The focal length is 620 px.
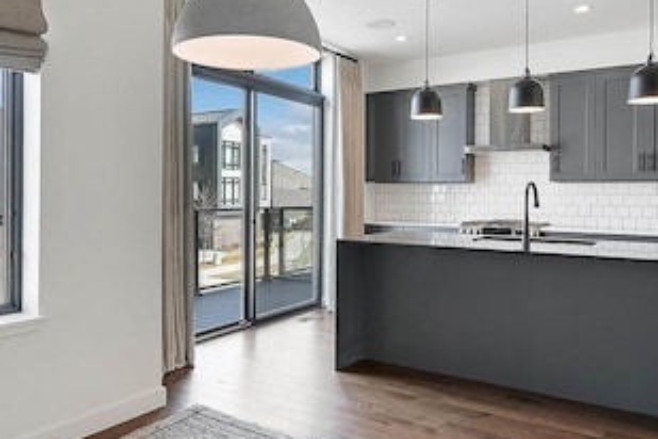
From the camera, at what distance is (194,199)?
4848 mm

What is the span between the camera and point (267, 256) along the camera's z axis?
5.99 meters

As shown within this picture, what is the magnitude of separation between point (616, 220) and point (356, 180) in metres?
2.59

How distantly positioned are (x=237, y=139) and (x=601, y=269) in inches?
123

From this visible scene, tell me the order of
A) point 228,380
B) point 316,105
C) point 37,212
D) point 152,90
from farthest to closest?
point 316,105, point 228,380, point 152,90, point 37,212

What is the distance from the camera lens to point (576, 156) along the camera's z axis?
6174 millimetres

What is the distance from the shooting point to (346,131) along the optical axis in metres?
6.69

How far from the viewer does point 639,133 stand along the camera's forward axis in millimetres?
5815

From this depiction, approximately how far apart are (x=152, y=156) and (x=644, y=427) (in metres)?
3.07

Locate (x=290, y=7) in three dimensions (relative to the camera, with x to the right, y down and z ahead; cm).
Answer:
(-12, -64, 185)

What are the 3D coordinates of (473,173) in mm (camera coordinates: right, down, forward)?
(1548, -503, 6882)

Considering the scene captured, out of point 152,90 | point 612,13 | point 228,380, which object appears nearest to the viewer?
point 152,90

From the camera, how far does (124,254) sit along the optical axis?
3.35 metres

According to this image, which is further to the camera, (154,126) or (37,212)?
(154,126)

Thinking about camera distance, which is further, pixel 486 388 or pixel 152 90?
pixel 486 388

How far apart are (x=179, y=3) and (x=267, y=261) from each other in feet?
8.51

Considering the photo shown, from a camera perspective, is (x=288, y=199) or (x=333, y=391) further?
(x=288, y=199)

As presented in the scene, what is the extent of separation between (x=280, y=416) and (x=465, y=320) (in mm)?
1432

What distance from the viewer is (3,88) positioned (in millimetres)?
2914

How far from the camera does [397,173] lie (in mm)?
7146

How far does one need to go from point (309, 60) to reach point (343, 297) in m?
2.66

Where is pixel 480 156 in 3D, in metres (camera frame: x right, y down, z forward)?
(1.61, -0.69, 6.87)

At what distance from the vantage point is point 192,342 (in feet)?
14.7
